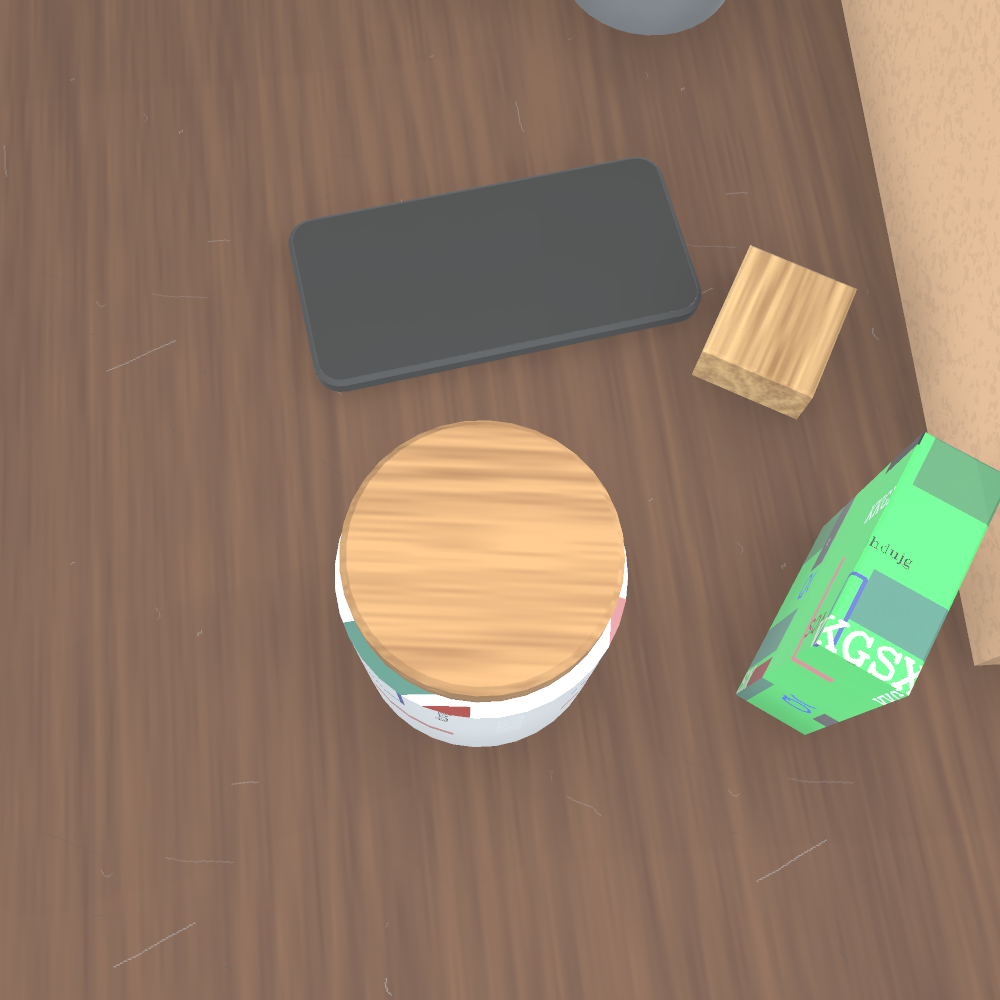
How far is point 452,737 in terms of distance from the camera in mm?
339

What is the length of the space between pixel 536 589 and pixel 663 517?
12.6 cm

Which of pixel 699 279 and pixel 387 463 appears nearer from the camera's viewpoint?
pixel 387 463

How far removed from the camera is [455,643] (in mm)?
273

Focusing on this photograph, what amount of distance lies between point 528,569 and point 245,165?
24.3 cm

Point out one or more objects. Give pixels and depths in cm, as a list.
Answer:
- box (875, 589): 28.9 cm
- jar (481, 580): 27.9 cm

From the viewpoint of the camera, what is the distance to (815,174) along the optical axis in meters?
0.441

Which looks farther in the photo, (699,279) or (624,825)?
(699,279)

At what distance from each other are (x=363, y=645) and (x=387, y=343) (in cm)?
14.8

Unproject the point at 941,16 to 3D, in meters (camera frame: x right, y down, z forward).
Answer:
(0.154, -0.168, 0.378)

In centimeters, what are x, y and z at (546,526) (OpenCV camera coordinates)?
(1.2, 0.7, 28.4)

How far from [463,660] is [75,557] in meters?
0.179

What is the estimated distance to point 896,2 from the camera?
0.414m

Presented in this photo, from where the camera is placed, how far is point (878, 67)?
43.4 cm

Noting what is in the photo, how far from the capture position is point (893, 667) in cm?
28.3

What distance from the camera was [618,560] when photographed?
0.282 metres

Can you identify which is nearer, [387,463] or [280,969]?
[387,463]

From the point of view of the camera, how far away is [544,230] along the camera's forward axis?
42.0 cm
